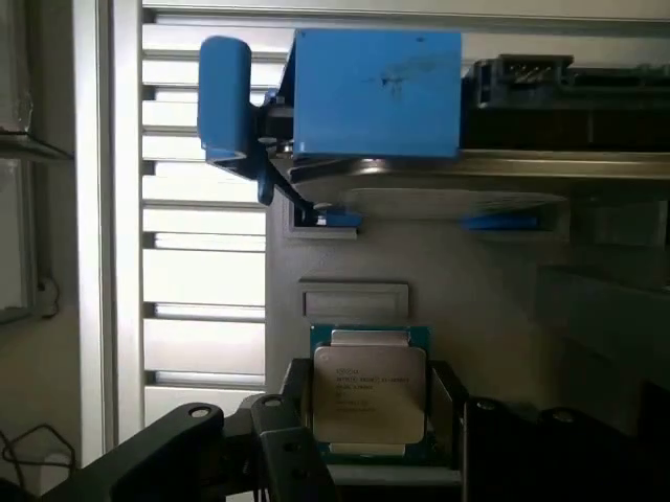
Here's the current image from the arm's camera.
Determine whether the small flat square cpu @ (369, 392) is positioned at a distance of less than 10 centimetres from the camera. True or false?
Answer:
false
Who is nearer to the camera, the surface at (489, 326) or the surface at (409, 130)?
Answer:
the surface at (409, 130)
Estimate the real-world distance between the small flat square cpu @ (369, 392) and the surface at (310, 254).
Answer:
9.7 centimetres
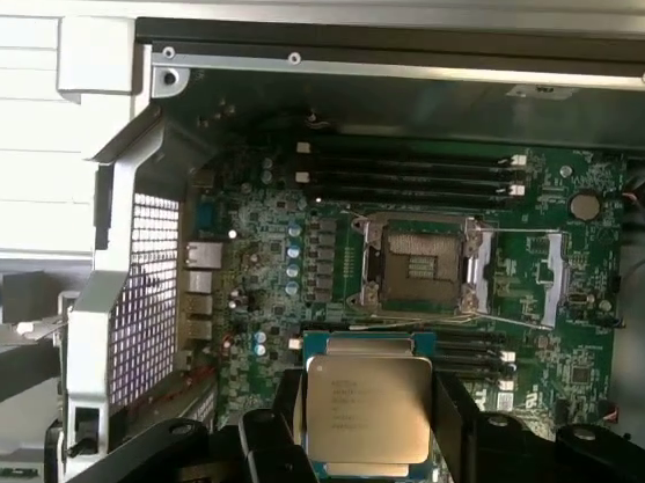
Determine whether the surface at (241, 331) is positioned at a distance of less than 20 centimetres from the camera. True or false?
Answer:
false
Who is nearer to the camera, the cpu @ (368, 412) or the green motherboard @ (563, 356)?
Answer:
the cpu
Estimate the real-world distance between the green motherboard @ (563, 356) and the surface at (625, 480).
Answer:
28.1 centimetres
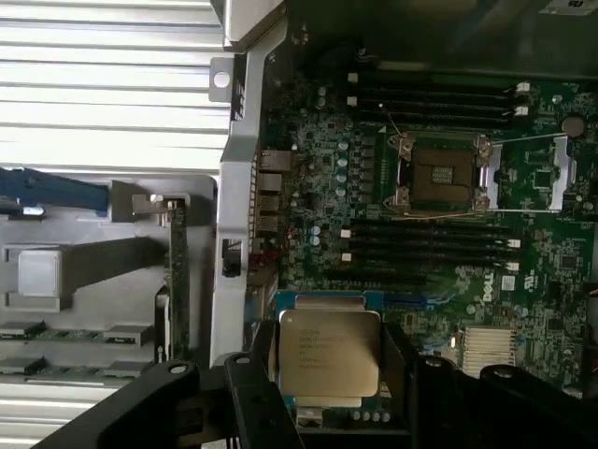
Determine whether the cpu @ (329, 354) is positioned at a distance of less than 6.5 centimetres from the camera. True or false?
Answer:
false
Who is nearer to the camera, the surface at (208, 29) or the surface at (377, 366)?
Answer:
the surface at (377, 366)
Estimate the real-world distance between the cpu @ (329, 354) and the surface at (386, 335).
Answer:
2.2 centimetres
